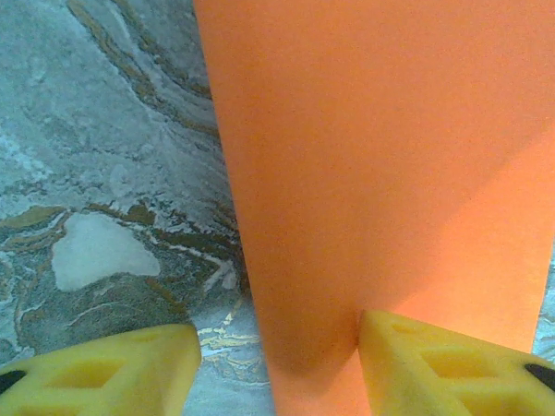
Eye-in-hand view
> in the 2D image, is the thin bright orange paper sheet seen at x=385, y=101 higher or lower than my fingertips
The thin bright orange paper sheet seen at x=385, y=101 is higher in the 2D image.
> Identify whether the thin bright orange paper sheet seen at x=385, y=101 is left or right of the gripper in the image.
Right, that's it.
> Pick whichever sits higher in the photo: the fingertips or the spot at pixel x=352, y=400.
The fingertips are higher in the photo.
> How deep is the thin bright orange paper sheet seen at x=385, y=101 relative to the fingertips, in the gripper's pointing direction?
I'd say 0.4 in.
